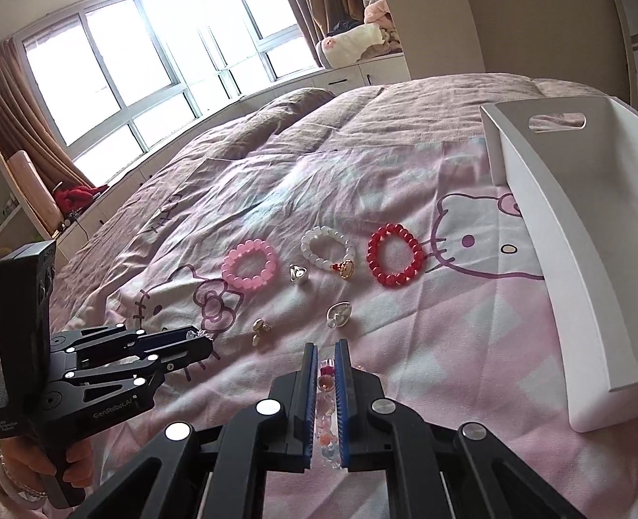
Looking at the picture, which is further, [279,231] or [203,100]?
[203,100]

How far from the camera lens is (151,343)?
193mm

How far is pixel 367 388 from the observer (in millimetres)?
90

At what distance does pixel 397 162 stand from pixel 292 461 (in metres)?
0.398

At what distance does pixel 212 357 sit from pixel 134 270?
0.273m

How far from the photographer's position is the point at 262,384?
235 millimetres

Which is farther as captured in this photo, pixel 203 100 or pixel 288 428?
pixel 203 100

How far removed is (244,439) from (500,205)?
309 millimetres

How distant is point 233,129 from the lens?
1033 mm

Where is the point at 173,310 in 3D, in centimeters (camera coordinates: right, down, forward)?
(-17.9, 6.0, 32.3)

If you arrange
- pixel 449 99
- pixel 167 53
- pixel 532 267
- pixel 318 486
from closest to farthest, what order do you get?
pixel 318 486 → pixel 532 267 → pixel 449 99 → pixel 167 53

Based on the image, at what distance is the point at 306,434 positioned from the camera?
7.1 centimetres

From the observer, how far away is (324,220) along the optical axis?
355 mm

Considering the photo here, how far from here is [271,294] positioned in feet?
0.999

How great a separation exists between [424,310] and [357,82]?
183.1 cm

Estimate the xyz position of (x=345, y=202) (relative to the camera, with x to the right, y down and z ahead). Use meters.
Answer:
(0.033, -0.072, 0.359)

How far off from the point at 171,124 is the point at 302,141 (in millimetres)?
2374

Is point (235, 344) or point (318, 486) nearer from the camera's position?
point (318, 486)

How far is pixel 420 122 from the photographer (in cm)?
49.3

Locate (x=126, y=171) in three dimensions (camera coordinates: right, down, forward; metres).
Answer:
(-1.191, -0.558, 1.468)

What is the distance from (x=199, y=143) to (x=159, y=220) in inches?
31.10

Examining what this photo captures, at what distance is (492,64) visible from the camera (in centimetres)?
96.7

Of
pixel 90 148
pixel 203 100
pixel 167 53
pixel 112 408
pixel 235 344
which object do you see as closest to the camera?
pixel 112 408
